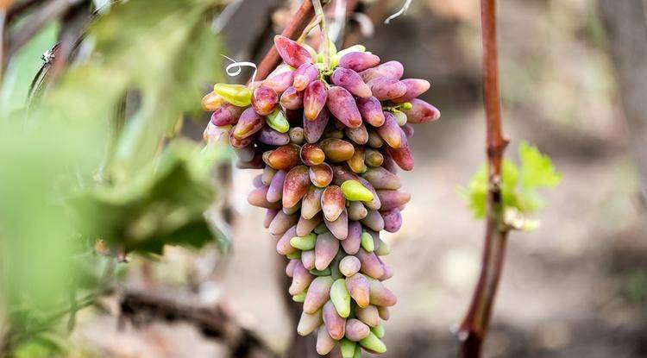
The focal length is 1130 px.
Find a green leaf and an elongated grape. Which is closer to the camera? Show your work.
Green leaf: at (155, 205), depth ≈ 71.2 cm
Elongated grape: at (359, 61), depth ≈ 86.1 cm
Depths: 71.2 < 86.1
Answer: green leaf
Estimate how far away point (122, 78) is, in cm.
73.6
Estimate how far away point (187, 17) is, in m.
0.82
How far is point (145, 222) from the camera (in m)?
0.73
